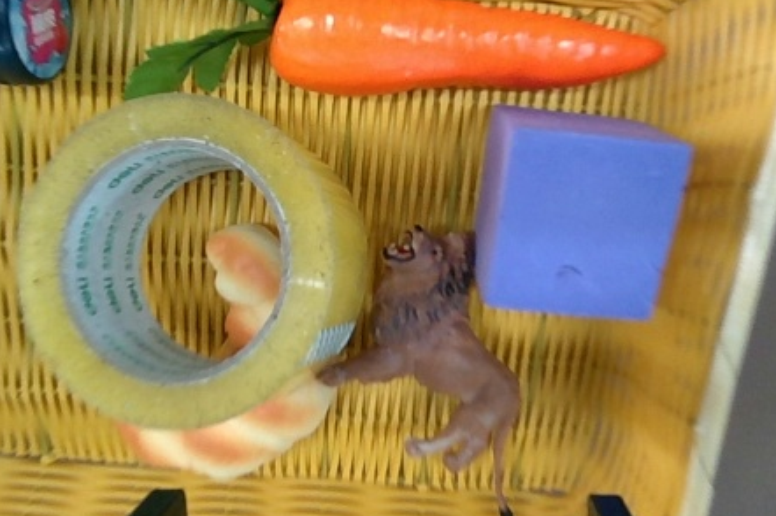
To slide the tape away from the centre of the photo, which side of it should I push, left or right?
right

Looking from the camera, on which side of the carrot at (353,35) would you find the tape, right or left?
left

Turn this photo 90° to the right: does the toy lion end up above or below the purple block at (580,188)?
above

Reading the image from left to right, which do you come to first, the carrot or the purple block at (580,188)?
the carrot

